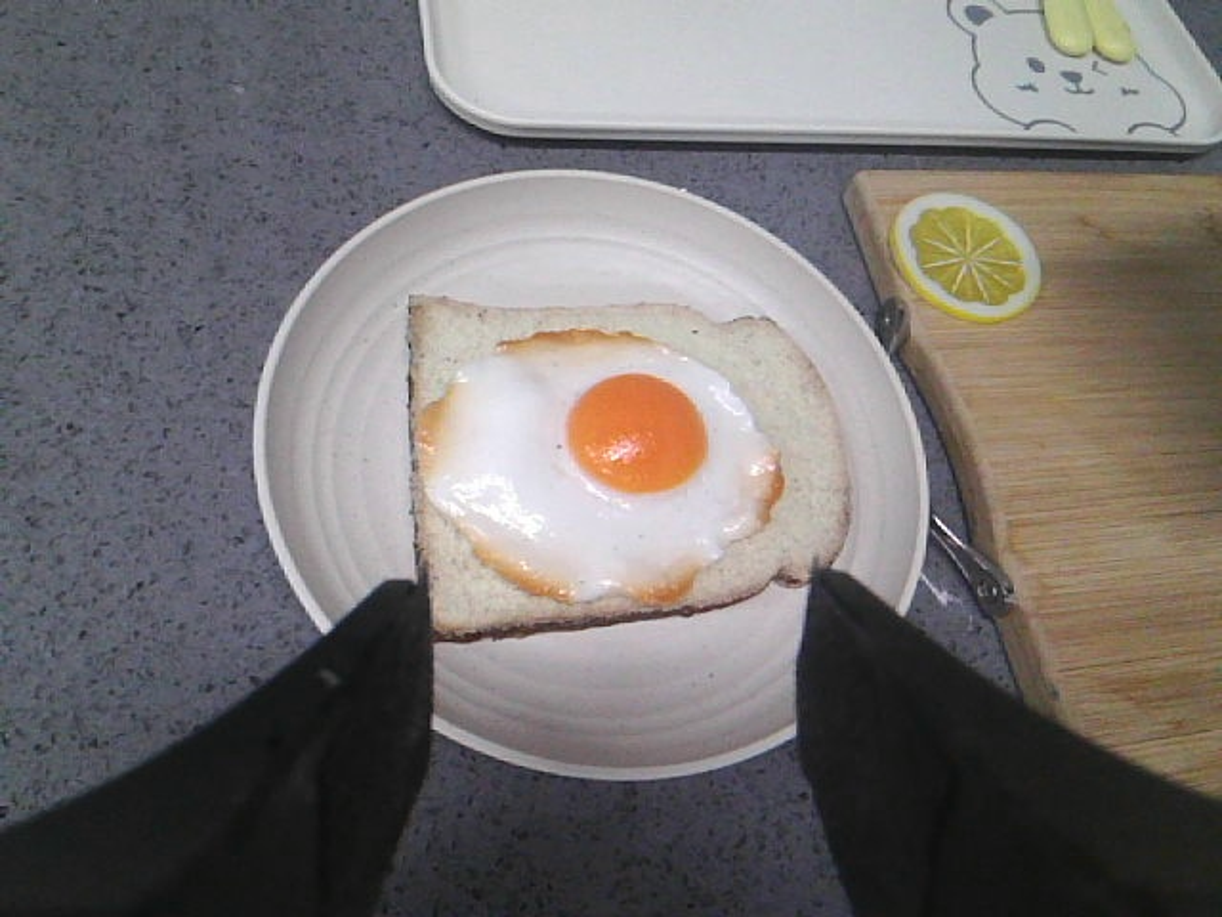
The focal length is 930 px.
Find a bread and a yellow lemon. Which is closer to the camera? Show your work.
Bread: pixel (451, 333), depth ≈ 28.8 cm
Yellow lemon: pixel (961, 253), depth ≈ 35.5 cm
Comparison: 28.8 < 35.5
Closer: bread
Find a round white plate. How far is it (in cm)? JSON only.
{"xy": [680, 696], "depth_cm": 26.1}
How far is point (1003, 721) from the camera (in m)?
0.081
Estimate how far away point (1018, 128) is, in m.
0.429
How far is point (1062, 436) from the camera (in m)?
0.325
